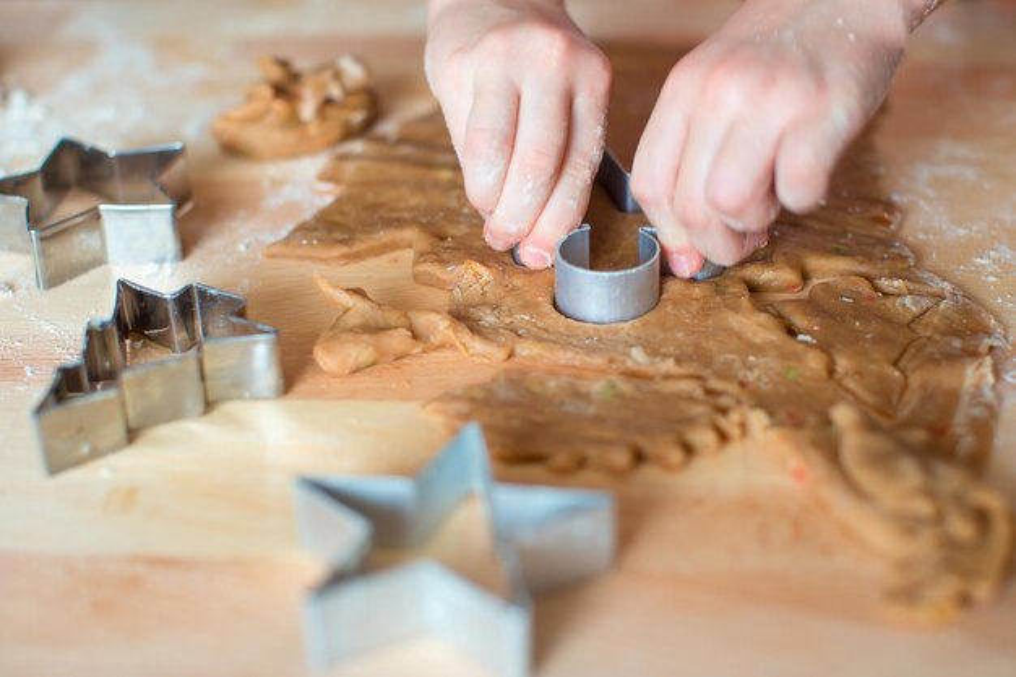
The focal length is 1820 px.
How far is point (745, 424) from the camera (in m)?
0.55
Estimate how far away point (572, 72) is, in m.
0.61
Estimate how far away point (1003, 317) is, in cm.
61.1
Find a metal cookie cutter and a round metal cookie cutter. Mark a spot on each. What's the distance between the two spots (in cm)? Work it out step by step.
Metal cookie cutter: pixel (158, 380), depth ≈ 55.6 cm
Round metal cookie cutter: pixel (606, 284), depth ≈ 59.0 cm
Offset across the image ≈ 14.2 cm
Depth offset = 59.0 - 55.6 = 3.4 cm
Total distance = √(offset across the image² + depth offset²) = √(14.2² + 3.4²) = 14.6 cm
